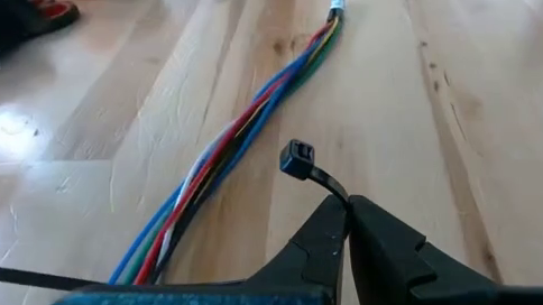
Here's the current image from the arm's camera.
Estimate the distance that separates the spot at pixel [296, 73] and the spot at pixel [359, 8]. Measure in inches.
4.1 in
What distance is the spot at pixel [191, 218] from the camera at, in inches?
6.4 in
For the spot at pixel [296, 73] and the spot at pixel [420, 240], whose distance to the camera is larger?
the spot at pixel [296, 73]
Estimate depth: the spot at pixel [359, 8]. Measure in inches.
11.3 in
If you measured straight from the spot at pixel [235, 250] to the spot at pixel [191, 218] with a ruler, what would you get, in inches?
1.1 in
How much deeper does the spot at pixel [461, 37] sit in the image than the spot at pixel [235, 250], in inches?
3.4 in
